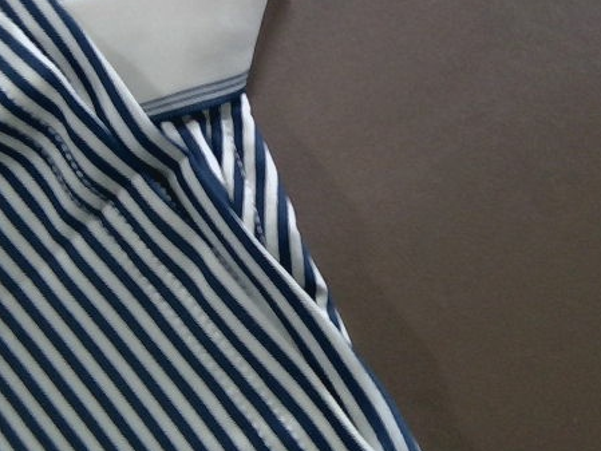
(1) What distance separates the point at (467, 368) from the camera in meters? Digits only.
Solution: 0.168
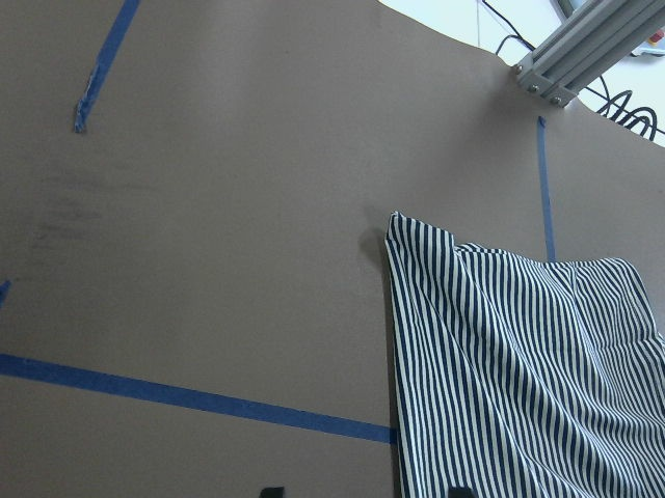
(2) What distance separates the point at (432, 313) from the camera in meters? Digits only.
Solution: 0.360
